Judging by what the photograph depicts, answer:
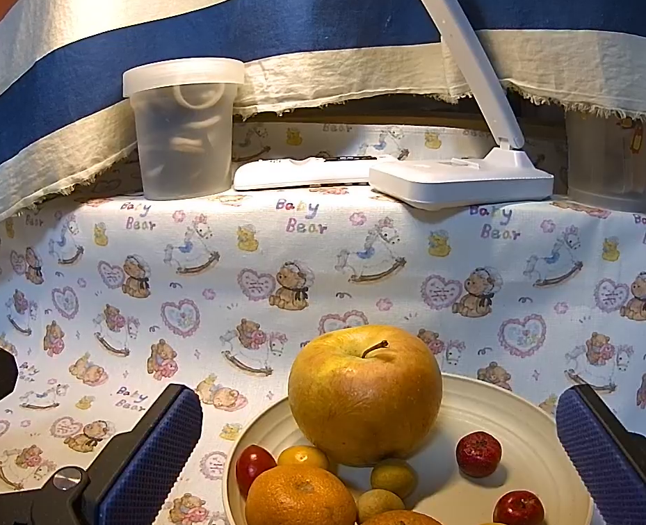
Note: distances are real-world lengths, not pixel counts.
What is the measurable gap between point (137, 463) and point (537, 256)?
276 millimetres

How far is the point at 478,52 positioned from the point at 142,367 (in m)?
0.365

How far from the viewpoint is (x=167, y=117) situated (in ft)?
0.987

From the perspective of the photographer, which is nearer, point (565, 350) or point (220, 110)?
point (565, 350)

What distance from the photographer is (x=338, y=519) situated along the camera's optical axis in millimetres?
160

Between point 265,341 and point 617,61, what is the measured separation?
0.317 metres

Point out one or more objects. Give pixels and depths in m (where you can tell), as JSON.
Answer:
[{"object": "white remote", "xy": [304, 174], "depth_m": 0.339}, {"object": "cream plate", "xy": [548, 441]}, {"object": "lidded translucent tub", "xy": [183, 128], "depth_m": 0.306}, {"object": "large yellow apple", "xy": [365, 394], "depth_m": 0.201}, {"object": "lit white desk lamp", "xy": [461, 181], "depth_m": 0.260}]

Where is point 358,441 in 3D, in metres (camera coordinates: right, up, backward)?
(0.016, -0.091, -0.204)

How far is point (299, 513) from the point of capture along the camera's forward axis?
159 mm

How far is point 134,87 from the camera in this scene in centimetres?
29.1

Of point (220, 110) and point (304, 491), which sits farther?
point (220, 110)

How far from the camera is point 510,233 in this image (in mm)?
272

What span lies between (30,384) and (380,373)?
32.0 centimetres

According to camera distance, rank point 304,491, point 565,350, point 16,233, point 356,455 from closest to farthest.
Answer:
point 304,491, point 356,455, point 565,350, point 16,233

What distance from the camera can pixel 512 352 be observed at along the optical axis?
290 mm

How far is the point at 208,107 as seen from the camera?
12.11 inches

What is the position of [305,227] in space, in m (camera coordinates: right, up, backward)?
(-0.012, 0.024, -0.293)

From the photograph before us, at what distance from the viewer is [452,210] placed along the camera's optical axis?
275 mm
